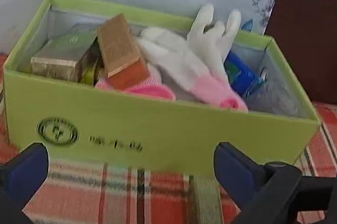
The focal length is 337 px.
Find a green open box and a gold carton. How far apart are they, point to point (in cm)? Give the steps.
Green open box: at (158, 126), depth ≈ 26.8 cm
Gold carton: at (122, 51), depth ≈ 28.8 cm
Gap in the image plane ≈ 6.8 cm
Depth gap = 28.8 - 26.8 = 2.0 cm
Straight-line distance = √(gap in the image plane² + depth gap²) = √(6.8² + 2.0²) = 7.1 cm
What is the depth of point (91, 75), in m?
0.287
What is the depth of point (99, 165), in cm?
29.7
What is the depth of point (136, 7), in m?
0.384
